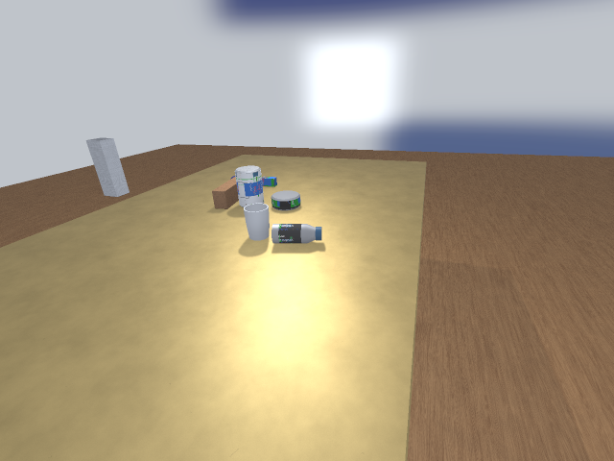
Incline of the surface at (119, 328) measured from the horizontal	0 degrees
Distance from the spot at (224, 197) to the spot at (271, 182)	23.8 cm
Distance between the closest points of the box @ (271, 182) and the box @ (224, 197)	6.3 cm
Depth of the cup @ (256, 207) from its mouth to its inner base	6.8 cm
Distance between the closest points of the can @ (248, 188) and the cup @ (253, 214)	16.2 cm
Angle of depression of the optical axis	25 degrees
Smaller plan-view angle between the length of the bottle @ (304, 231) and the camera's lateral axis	4 degrees
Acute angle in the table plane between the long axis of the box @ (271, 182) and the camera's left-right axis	18 degrees
